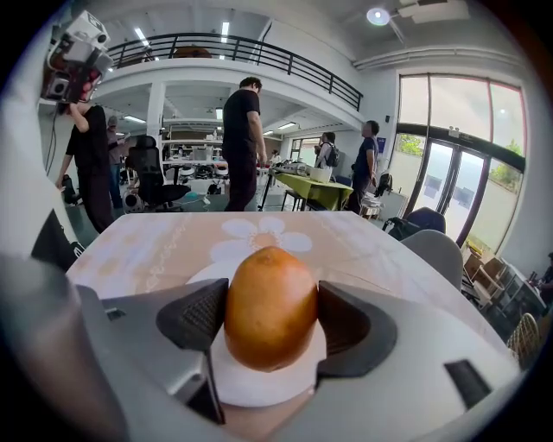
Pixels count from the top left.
**Point to a yellow-green table, then give the depth in millimeters.**
(322, 190), 1554 millimetres

